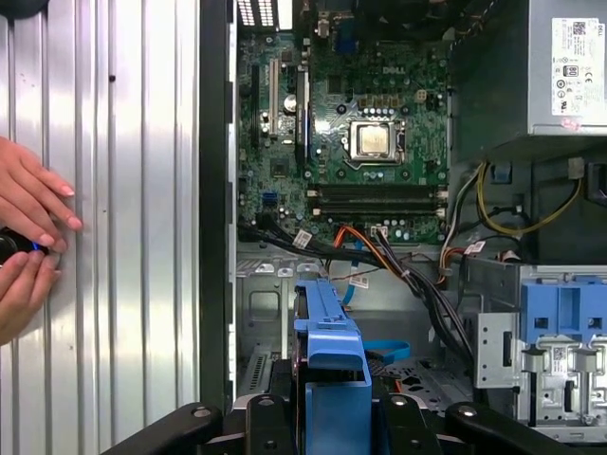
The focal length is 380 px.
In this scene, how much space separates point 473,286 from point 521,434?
1.004 feet

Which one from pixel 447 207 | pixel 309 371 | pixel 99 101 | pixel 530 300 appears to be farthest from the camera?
pixel 99 101

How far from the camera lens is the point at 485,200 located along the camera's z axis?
1.494 feet

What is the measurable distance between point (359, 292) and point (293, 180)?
15.9 cm

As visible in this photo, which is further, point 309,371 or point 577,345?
point 577,345

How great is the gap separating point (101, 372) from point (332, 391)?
444mm

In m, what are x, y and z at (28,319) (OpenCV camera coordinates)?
(-0.317, 0.101, 0.432)

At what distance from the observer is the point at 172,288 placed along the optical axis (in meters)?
0.459

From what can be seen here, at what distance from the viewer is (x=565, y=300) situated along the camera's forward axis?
0.296 m

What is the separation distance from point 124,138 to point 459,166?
1.346 ft

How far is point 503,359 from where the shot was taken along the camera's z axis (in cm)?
30.1

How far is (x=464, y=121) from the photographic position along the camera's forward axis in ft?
1.385

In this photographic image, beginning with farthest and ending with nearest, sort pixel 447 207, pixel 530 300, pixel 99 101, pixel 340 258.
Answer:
pixel 99 101 → pixel 447 207 → pixel 340 258 → pixel 530 300

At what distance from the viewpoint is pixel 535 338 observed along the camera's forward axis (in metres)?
0.292

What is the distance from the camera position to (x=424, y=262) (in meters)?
0.455

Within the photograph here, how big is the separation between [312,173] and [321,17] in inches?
6.70

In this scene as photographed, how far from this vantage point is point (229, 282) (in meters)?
0.288

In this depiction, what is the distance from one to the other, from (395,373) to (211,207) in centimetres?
30.1

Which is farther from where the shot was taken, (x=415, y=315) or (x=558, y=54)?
(x=415, y=315)

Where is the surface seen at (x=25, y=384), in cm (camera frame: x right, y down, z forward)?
(-34.1, 18.6, 45.7)

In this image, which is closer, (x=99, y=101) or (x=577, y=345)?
(x=577, y=345)

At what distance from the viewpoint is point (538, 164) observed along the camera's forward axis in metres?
0.444

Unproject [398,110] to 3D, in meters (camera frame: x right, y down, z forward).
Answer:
(0.114, -0.145, 0.442)
